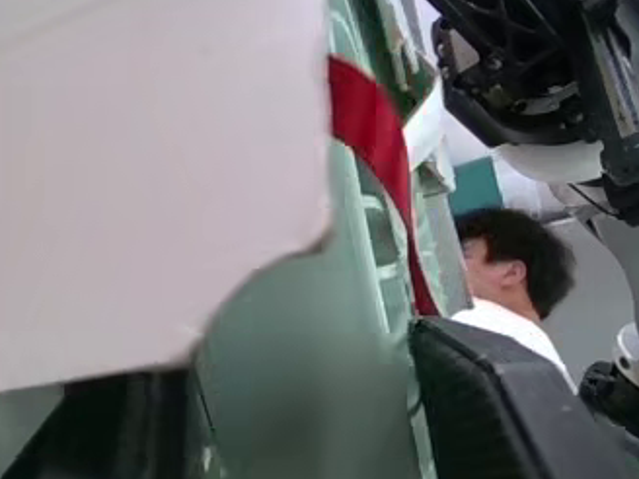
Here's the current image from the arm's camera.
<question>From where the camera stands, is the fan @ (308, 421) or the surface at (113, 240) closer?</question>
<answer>The surface at (113, 240)</answer>
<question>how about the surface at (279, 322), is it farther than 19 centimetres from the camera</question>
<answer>No</answer>
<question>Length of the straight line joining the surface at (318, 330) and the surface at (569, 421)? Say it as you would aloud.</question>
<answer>Three centimetres</answer>
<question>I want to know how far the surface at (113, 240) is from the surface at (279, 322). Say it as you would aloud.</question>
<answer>Three centimetres</answer>
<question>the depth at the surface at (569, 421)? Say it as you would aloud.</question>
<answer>Seven centimetres</answer>
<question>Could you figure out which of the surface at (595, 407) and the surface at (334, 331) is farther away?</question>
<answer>The surface at (595, 407)</answer>
